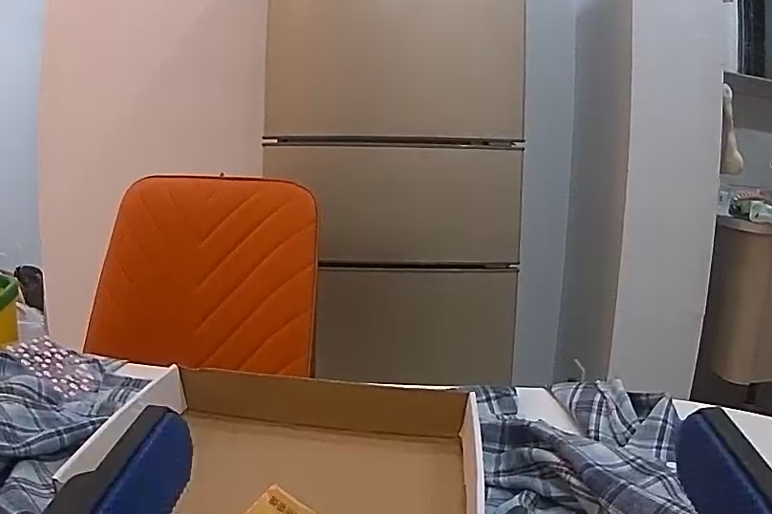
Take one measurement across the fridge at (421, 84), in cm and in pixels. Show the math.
Real span ≈ 50.7 cm
Edge pixels: (265, 80), (522, 87)
Span in the image = √((522 - 265)² + (87 - 80)²) = 257 px
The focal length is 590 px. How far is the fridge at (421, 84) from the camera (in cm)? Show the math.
Distance from the camera = focal length · real span / span in the image = 590 · 50.7 / 257 = 116.4 cm
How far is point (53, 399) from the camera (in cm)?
41.0
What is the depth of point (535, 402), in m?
0.52
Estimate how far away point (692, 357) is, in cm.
130.9
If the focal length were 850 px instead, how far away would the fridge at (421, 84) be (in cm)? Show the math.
Distance from the camera = focal length · real span / span in the image = 850 · 50.7 / 257 = 167.7 cm
